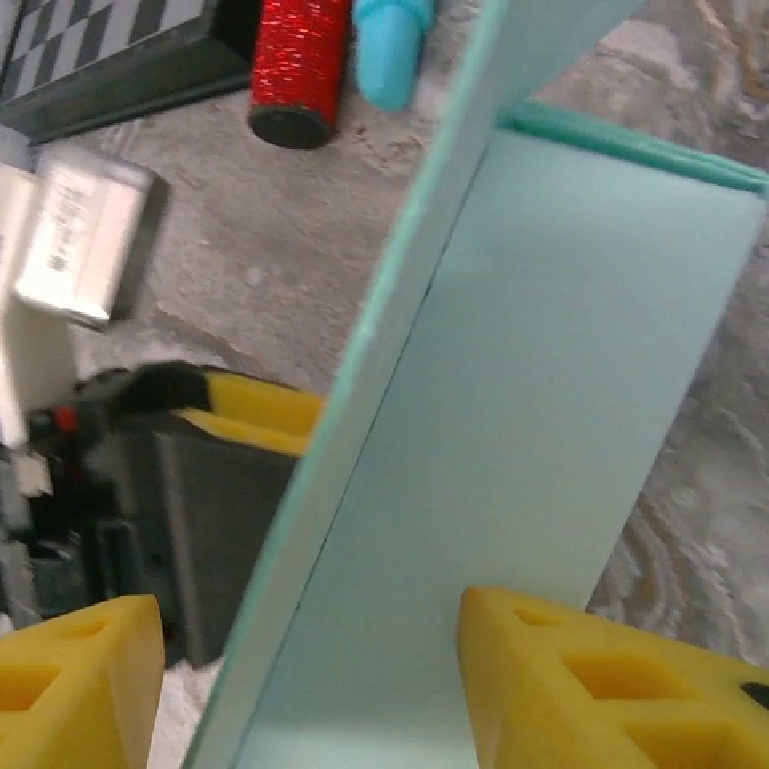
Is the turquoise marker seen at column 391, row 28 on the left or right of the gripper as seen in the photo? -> That's right.
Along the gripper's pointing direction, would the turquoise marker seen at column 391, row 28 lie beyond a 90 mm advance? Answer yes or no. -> yes
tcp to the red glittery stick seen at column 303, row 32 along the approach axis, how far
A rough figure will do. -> Approx. 24 cm.
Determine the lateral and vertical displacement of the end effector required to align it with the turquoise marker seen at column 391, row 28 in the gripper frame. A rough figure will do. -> It's 3 cm right and 9 cm up.
